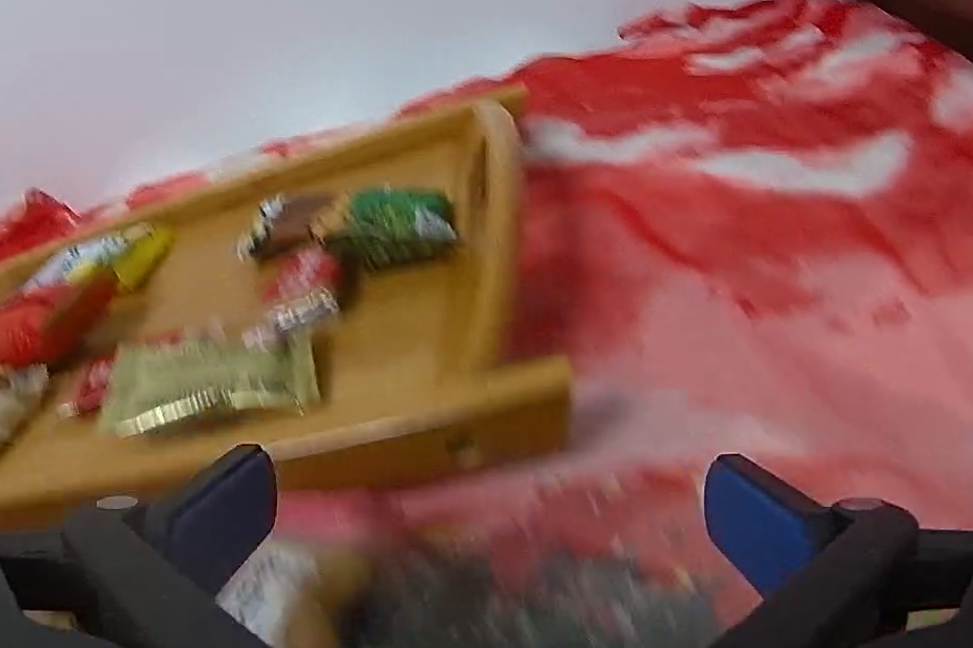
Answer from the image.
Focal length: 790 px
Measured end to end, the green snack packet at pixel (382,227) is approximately 2.1 inches.
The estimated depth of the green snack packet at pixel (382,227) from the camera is 11.3 inches.
